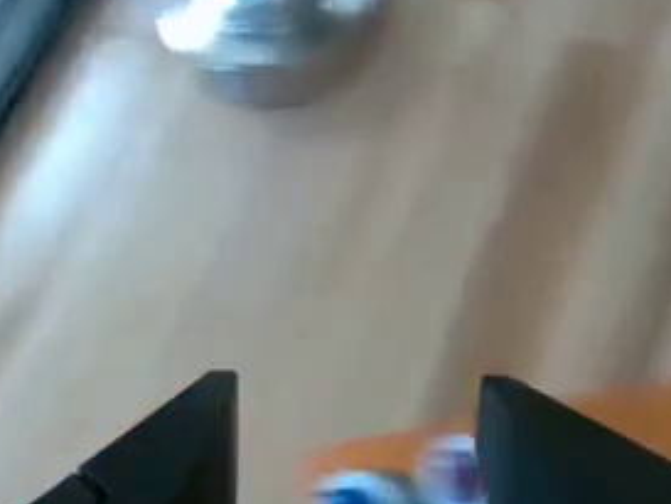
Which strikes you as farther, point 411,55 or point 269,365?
point 411,55

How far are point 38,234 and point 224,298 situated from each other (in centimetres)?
14.0

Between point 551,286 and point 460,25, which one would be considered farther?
point 460,25

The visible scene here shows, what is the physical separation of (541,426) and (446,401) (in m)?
0.269

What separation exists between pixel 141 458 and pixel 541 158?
1.130 feet

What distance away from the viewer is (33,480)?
399 mm

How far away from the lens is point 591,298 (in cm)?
35.4

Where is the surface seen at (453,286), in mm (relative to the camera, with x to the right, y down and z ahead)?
(55, 16, 376)

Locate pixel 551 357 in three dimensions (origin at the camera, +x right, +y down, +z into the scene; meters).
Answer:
(0.093, 0.046, 0.348)

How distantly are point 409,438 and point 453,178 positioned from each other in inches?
5.25

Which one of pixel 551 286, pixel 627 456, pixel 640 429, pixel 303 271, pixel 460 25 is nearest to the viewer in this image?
pixel 627 456

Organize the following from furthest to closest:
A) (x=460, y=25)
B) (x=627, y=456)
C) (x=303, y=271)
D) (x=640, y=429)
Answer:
(x=460, y=25) > (x=303, y=271) > (x=640, y=429) > (x=627, y=456)

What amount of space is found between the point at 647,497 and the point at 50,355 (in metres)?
0.404

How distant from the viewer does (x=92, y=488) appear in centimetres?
6.8

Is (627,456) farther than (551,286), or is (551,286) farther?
(551,286)

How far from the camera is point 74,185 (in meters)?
0.480

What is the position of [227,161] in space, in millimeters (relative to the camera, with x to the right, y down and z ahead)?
(-62, -51, 451)

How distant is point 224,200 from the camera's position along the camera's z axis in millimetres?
440

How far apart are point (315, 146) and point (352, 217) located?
0.172 feet

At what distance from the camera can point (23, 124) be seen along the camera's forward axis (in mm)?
519

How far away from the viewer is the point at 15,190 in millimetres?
494

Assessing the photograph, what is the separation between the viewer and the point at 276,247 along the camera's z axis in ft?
1.365

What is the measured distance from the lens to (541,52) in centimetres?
42.0
